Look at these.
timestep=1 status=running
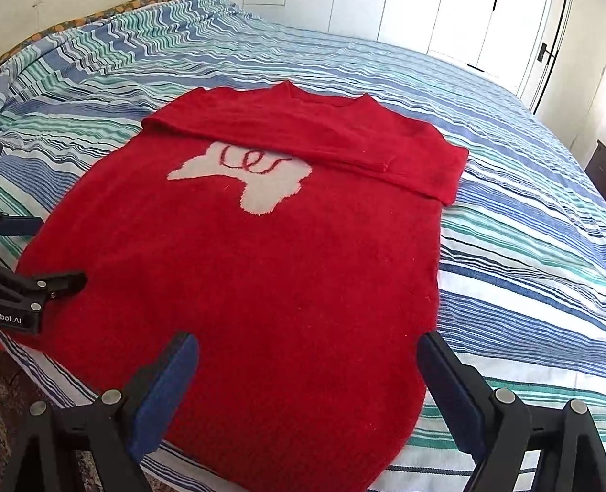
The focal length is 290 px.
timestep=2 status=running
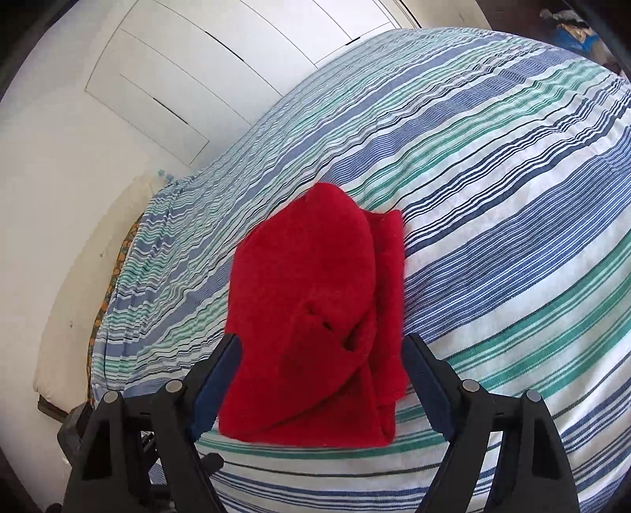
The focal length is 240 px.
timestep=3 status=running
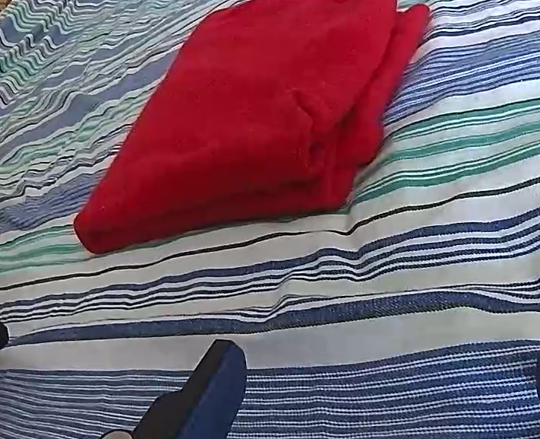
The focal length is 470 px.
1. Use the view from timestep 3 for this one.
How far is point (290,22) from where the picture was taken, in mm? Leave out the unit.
308
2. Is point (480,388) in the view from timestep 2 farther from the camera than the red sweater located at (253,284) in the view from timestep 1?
No
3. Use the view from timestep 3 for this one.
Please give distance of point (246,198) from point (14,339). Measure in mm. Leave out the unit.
177
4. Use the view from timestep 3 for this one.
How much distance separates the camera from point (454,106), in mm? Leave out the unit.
209
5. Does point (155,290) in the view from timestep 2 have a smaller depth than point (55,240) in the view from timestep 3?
No
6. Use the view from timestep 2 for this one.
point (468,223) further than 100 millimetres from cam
Yes
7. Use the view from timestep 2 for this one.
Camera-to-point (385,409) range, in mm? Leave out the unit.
124
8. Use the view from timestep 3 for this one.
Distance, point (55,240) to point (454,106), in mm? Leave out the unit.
277
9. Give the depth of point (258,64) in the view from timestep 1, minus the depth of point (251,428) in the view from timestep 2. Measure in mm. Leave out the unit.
465
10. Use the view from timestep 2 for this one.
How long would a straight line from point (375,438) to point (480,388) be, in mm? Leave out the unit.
82
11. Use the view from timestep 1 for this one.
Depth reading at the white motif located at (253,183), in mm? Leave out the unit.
243
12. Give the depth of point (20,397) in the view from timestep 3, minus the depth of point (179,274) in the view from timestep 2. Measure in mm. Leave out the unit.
-425
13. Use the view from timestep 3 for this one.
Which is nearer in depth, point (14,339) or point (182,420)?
point (182,420)
